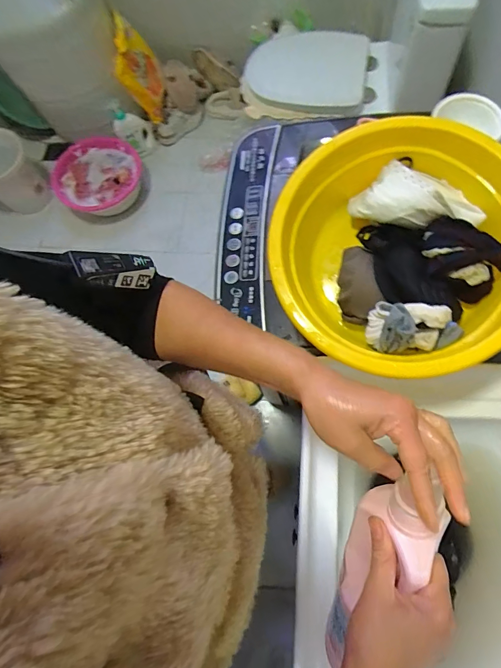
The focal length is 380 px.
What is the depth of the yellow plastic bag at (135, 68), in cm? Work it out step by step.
Edges: (113, 10), (157, 124)
Actual size ≈ 49.8 cm
Apparent size = √((157 - 113)² + (124 - 10)²) = 122 px
Distance from the camera = focal length × actual size / apparent size = 380 × 49.8 / 122 = 155.1 cm
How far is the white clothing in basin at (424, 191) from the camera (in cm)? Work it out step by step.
Edges: (349, 200), (485, 219)
Actual size ≈ 20.3 cm
Apparent size = √((485 - 349)² + (219 - 200)²) = 137 px
Distance from the camera = focal length × actual size / apparent size = 380 × 20.3 / 137 = 56.3 cm
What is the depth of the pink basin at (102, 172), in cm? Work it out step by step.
Edges: (49, 176), (143, 176)
Actual size ≈ 39.2 cm
Apparent size = 143 - 49 = 94 px
Distance from the camera = focal length × actual size / apparent size = 380 × 39.2 / 94 = 158.5 cm
